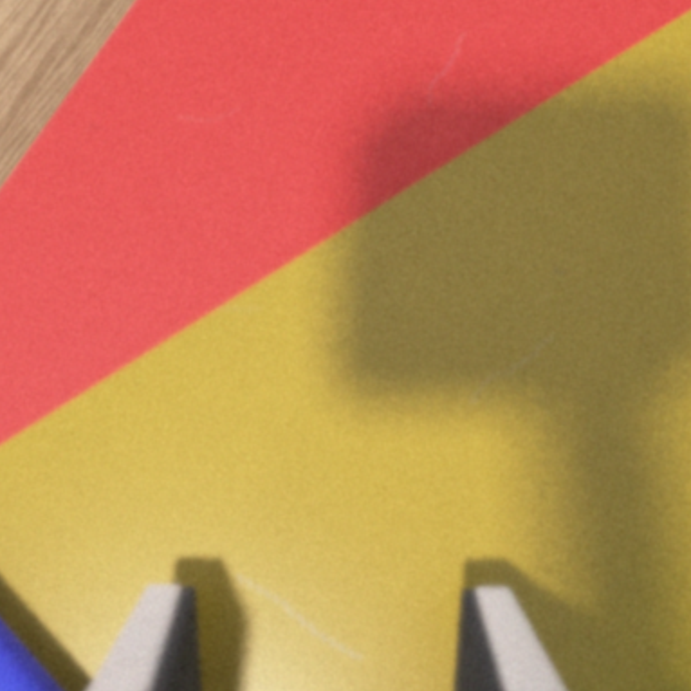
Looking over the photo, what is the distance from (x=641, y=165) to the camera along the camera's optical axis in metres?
0.12

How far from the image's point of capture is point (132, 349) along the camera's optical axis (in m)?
0.11

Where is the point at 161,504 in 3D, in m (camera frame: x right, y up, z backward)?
(-0.024, -0.021, -0.103)

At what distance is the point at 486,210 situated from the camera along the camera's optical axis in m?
0.12

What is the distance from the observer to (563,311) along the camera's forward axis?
112 mm

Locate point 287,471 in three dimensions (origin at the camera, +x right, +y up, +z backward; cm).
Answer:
(-0.8, -1.7, -10.4)

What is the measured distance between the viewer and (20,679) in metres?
0.09

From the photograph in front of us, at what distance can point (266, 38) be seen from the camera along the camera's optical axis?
12.5 cm

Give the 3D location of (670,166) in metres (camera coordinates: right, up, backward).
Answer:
(0.047, 0.026, -0.118)

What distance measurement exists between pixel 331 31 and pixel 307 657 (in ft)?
0.30

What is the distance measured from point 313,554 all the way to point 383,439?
0.02 meters

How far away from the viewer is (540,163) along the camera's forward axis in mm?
118

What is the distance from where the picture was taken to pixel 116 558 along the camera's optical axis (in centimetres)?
10.1

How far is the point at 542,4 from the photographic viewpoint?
5.02 inches
